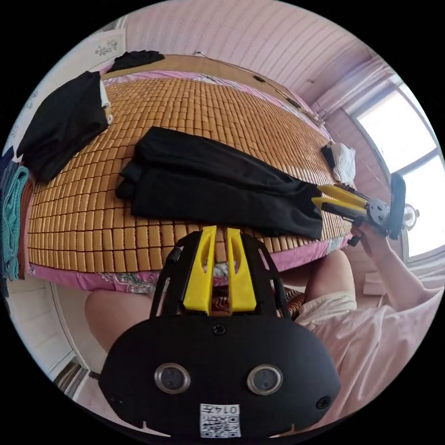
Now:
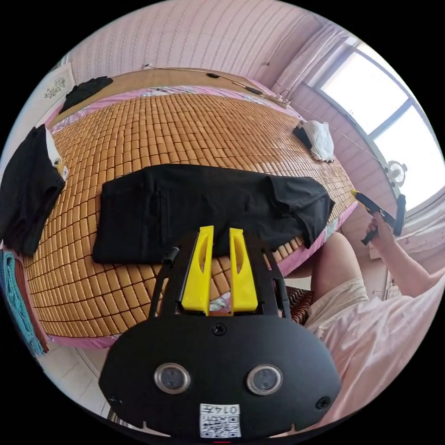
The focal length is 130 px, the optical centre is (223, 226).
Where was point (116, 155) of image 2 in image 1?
[163, 119]
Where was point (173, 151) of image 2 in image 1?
[214, 131]
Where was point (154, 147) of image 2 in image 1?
[198, 122]
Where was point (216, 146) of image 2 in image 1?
[251, 139]
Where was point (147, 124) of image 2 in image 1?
[195, 103]
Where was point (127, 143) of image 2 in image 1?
[175, 112]
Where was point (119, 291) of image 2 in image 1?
[132, 229]
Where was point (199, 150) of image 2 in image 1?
[236, 137]
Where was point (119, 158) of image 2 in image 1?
[165, 122]
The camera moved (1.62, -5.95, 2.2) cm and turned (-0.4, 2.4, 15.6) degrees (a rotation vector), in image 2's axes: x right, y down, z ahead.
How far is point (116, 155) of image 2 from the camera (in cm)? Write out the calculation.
In image 1: (163, 119)
Lens distortion: too large to triangulate
Depth by eye ≈ 21.5 cm
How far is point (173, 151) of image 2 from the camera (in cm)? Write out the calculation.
In image 1: (214, 131)
Lens distortion: too large to triangulate
Depth by eye ≈ 26.6 cm
